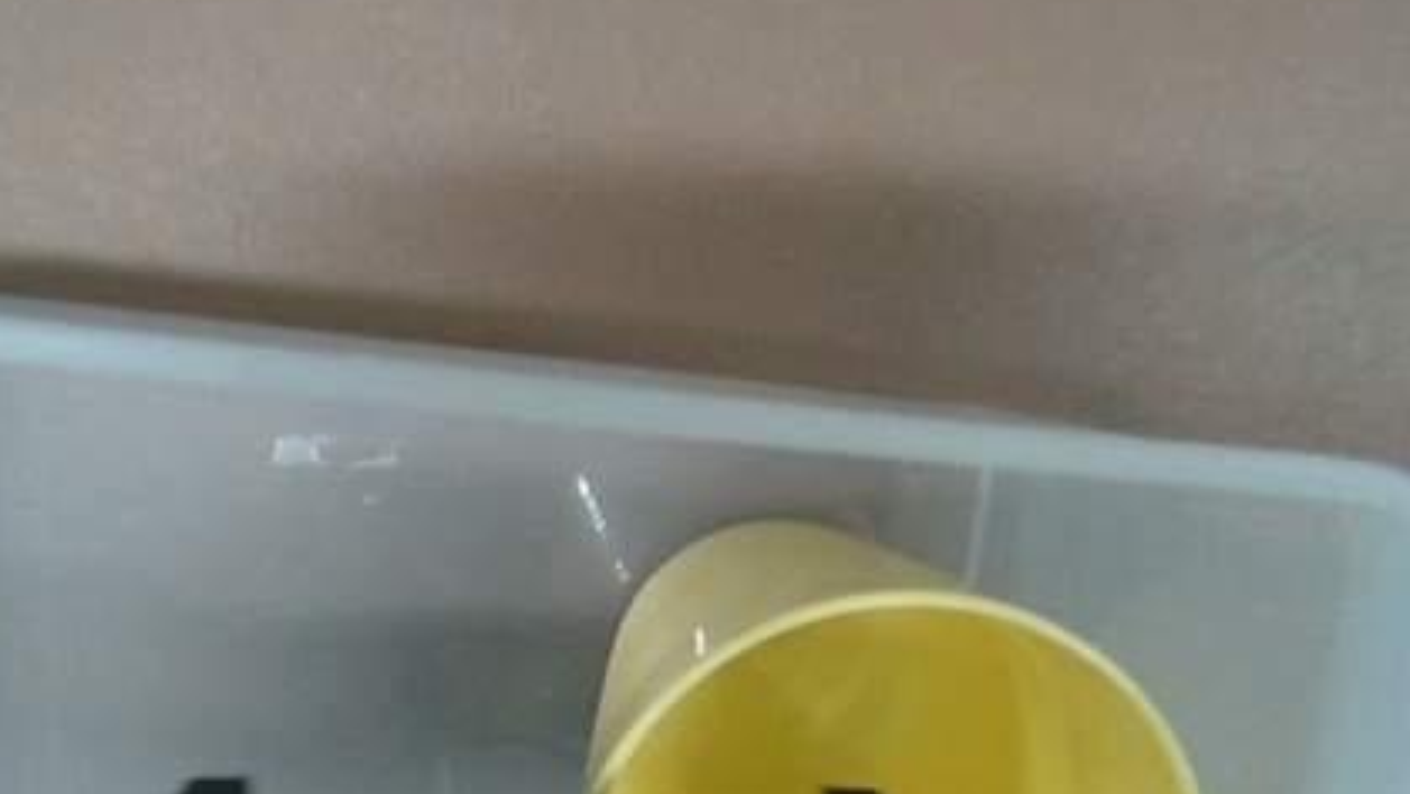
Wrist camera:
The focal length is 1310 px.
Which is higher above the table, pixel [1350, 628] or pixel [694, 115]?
It's pixel [1350, 628].
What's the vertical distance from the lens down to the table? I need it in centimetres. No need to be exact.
The camera is at 22 centimeters.
